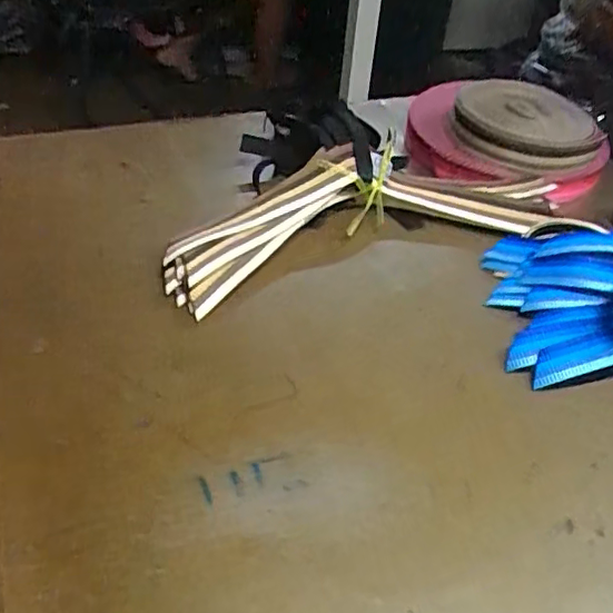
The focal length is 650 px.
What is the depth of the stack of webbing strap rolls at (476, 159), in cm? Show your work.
Endpoints: (406, 116), (609, 158)
Real size ~ 19.9 cm
Size in the image = sqrt((609 - 406)**2 + (158 - 116)**2) = 207 px
Depth = focal length * real size / size in the image = 650 * 19.9 / 207 = 62.5 cm
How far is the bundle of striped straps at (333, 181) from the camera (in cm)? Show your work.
Endpoints: (160, 272), (556, 184)
Real size ~ 32.9 cm
Size in the image = sqrt((556 - 160)**2 + (272 - 184)**2) = 406 px
Depth = focal length * real size / size in the image = 650 * 32.9 / 406 = 52.7 cm
